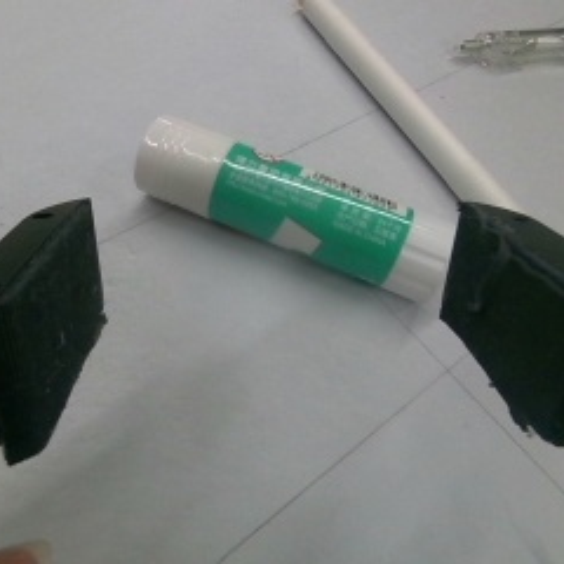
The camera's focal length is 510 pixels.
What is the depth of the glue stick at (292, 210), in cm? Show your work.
Actual span: about 2.3 cm
Endpoints: (279, 244), (308, 170)
Span in pixels = sqrt((308 - 279)^2 + (244 - 170)^2) = 79 px
Distance = focal length * actual span / span in pixels = 510 * 2.3 / 79 = 14.8 cm
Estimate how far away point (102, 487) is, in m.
0.12
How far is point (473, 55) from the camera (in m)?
0.23
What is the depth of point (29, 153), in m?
0.18
